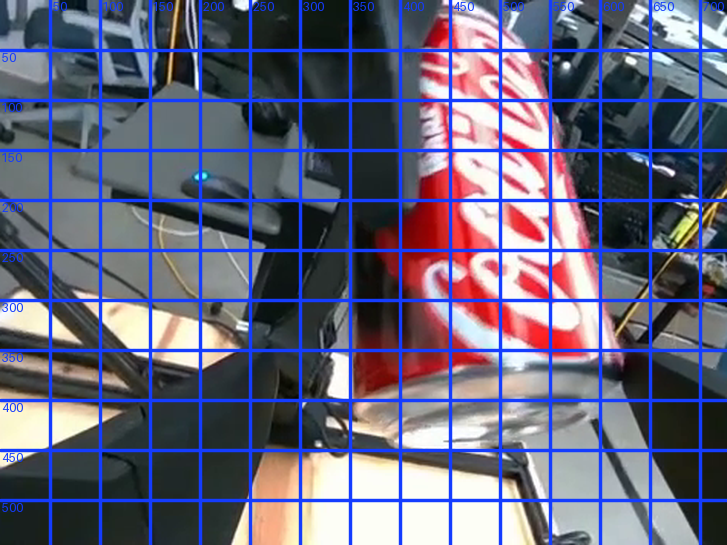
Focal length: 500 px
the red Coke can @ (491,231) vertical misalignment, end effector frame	Up 28 mm
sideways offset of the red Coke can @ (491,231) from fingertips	Right 5 mm
